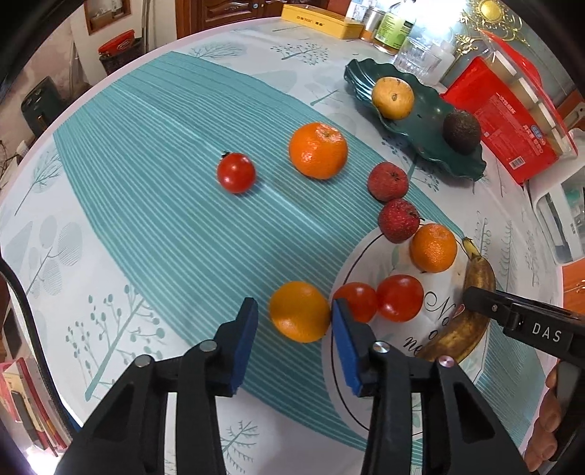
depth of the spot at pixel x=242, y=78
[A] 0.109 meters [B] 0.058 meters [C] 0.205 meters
[C] 0.205 meters
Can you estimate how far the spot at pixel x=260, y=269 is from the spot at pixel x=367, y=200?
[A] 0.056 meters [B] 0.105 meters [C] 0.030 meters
[B] 0.105 meters
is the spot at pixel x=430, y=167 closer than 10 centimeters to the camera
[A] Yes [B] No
[B] No
